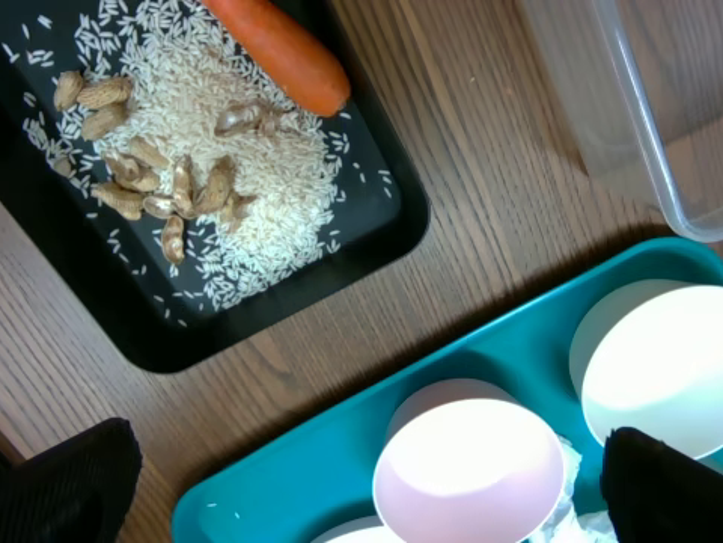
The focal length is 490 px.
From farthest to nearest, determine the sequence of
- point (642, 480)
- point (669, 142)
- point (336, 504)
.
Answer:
point (336, 504)
point (669, 142)
point (642, 480)

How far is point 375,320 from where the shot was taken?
31.6 centimetres

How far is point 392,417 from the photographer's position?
0.334m

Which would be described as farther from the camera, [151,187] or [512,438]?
[512,438]

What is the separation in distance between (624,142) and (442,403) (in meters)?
0.168

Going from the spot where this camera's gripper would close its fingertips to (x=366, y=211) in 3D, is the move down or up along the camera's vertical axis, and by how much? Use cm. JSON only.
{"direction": "up", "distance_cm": 6.9}

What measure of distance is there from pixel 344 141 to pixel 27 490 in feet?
0.771

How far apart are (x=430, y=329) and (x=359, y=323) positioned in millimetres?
46

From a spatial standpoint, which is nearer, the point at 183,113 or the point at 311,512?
the point at 183,113

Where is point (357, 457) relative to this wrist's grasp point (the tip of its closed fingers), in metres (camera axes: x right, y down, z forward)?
(-0.004, 0.097, 0.250)

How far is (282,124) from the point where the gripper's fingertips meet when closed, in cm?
21.0

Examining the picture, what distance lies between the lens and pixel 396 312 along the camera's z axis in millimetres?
314

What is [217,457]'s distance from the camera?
0.344 metres

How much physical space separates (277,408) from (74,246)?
15.9 cm

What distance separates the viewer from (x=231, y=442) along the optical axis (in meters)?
0.340

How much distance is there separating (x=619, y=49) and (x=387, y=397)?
0.239m

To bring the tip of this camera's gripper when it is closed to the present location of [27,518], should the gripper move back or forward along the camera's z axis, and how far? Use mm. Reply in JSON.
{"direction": "back", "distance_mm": 28}

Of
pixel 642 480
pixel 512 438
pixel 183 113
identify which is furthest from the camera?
pixel 512 438

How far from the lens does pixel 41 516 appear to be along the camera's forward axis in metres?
0.069

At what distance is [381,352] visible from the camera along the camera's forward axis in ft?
1.059

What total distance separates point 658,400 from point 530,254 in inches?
5.50

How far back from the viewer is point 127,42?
0.836 ft

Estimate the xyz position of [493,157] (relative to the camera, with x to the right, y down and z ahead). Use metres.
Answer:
(0.077, -0.067, 0.285)

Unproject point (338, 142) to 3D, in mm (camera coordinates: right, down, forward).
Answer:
(-13, -72, 275)

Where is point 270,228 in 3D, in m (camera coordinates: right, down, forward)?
(-0.053, -0.025, 0.285)

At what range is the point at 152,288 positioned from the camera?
299 millimetres
